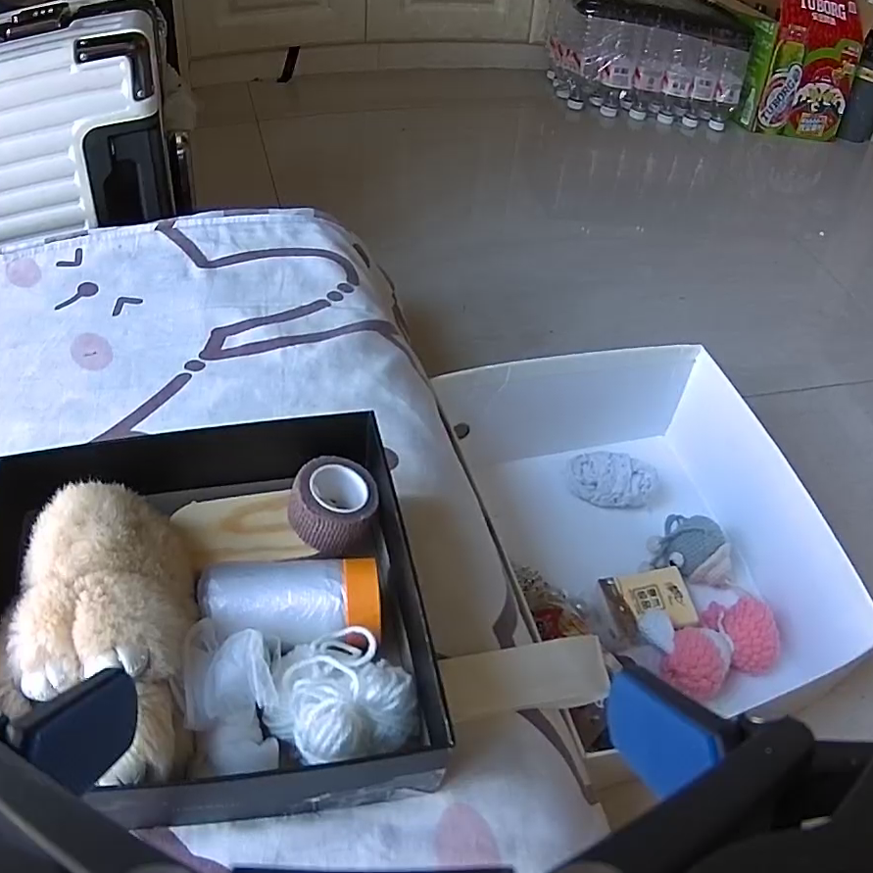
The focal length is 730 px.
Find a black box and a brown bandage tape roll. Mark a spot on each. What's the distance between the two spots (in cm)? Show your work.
Black box: pixel (175, 470), depth ≈ 37.1 cm
Brown bandage tape roll: pixel (333, 501), depth ≈ 37.2 cm
Offset across the image ≈ 8.4 cm
Depth offset = 37.2 - 37.1 = 0.1 cm
Straight-line distance = sqrt(offset across the image^2 + depth offset^2) = sqrt(8.4^2 + 0.1^2) = 8.4 cm
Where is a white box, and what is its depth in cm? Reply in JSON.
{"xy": [665, 404], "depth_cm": 65.2}
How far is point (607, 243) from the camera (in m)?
0.928
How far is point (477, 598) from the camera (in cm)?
39.0
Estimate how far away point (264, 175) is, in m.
1.012
